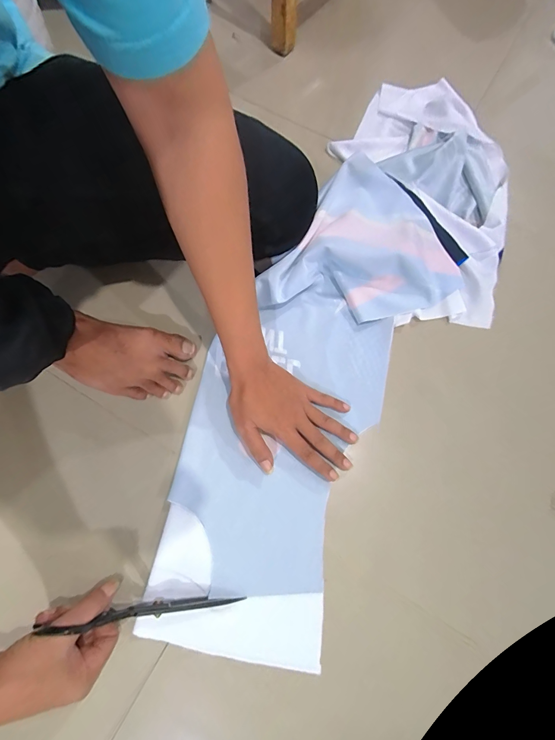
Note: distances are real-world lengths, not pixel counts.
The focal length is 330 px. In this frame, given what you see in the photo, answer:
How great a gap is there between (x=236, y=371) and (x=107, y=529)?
0.870 ft

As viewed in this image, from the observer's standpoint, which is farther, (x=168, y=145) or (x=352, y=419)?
(x=352, y=419)

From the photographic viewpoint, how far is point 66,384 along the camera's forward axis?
475 millimetres

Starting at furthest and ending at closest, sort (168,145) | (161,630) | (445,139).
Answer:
(445,139) > (161,630) > (168,145)

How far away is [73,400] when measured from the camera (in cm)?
46.8

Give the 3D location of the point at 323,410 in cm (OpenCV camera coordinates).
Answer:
(6.5, 5.8, 46.1)

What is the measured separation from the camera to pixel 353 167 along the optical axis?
52.4cm

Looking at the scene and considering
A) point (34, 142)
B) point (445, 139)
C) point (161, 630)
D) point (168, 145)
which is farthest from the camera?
point (445, 139)

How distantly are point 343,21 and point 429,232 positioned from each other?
74.9cm

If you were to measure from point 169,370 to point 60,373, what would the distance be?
163mm

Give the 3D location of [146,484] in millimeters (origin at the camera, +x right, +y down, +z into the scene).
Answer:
(-177, 155, 438)

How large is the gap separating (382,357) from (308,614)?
1.163ft

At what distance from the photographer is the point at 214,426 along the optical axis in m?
0.457

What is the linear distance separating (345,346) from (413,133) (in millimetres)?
411

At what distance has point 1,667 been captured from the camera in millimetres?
288

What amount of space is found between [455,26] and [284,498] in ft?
3.384

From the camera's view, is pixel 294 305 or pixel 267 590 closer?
pixel 267 590

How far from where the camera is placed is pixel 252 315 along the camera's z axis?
39.6cm

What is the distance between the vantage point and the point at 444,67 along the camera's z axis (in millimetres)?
750

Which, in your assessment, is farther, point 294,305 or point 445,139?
point 445,139

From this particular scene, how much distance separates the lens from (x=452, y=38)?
2.420 ft

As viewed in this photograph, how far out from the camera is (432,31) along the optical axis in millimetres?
776

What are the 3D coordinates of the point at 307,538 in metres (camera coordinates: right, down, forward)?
(0.037, 0.215, 0.412)
